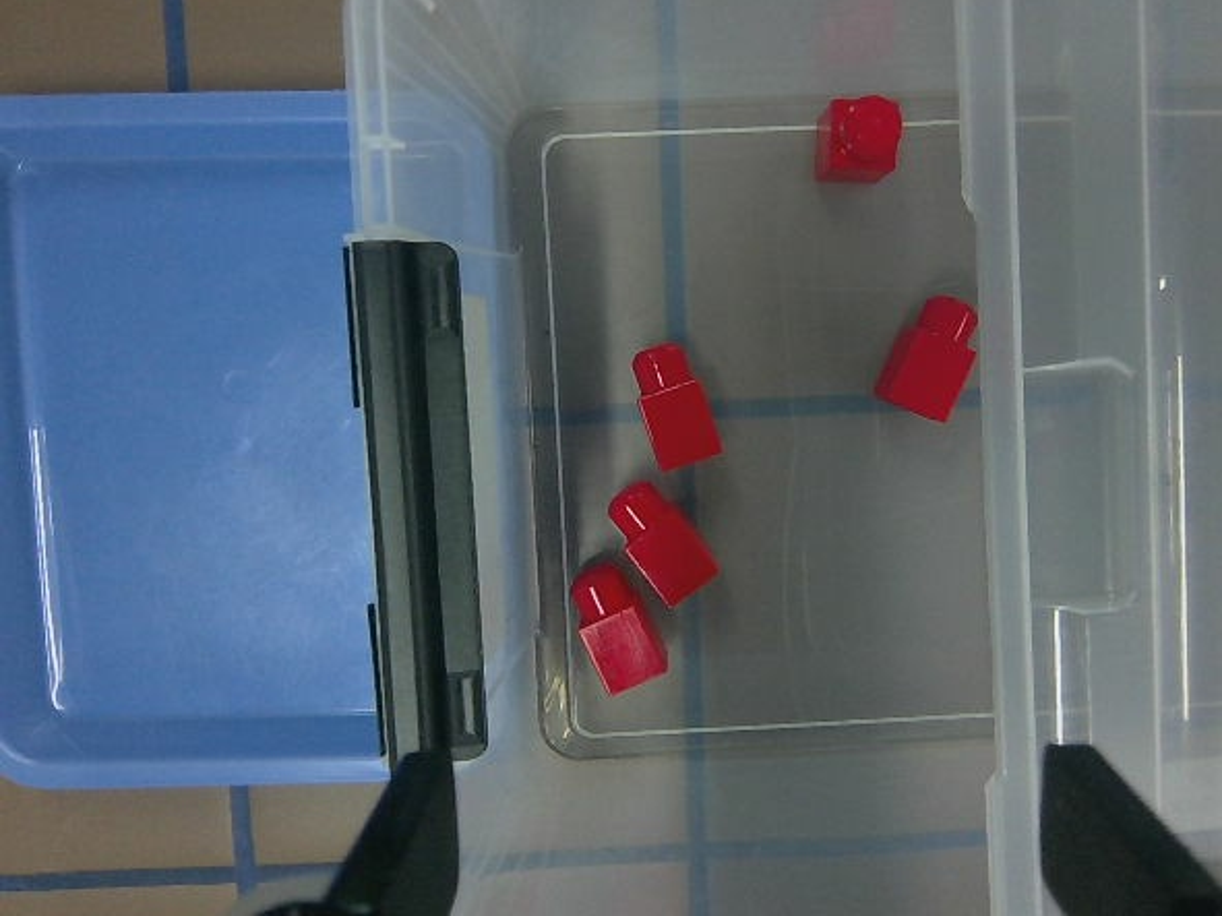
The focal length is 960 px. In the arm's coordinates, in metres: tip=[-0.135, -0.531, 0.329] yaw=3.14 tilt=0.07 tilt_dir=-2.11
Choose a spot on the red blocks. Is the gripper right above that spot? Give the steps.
Red blocks: at (662, 540)
Where the gripper would land: (676, 507)
Error right in the image: about -0.008 m
Error up in the image: about -0.014 m
Image right, in the arm's axes = (cos(yaw), sin(yaw)) = (cos(3.14), sin(3.14)) = (-1.000, 0.002)
Image up, in the arm's axes = (-sin(yaw), cos(yaw)) = (-0.002, -1.000)
Move = error right * image right + error up * image up = -0.008 * (-1.000, 0.002) + (-0.014) * (-0.002, -1.000) = (0.008, 0.014) m
New position = tip + move = (-0.135, -0.531) + (0.008, 0.014) = (-0.127, -0.517) m
Distance to move = sqrt(0.008^2 + 0.014^2) = 0.016 m
Lined up (within 0.02 m)? 0.016 < 0.02, so yes
